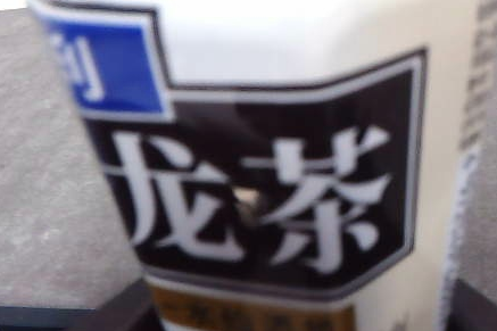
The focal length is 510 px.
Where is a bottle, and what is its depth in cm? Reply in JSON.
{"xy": [272, 41], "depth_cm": 4.7}
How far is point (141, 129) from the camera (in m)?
0.056
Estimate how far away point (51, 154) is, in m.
0.340
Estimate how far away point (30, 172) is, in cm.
32.7
